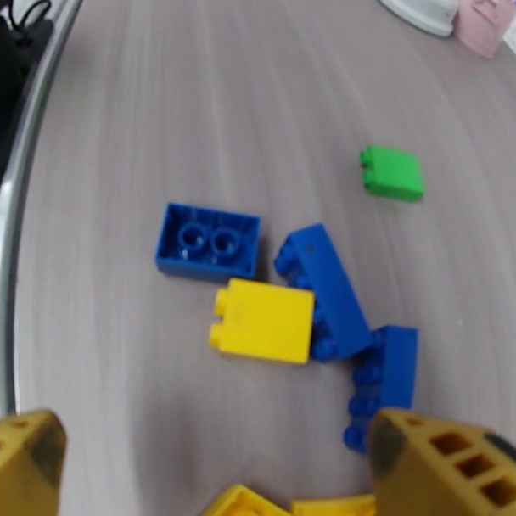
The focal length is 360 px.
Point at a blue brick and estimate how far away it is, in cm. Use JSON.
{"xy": [325, 294], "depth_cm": 15.5}
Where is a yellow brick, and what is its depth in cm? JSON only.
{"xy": [263, 321], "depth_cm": 15.0}
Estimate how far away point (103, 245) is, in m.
0.190
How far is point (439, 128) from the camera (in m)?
0.239
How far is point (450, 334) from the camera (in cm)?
18.2
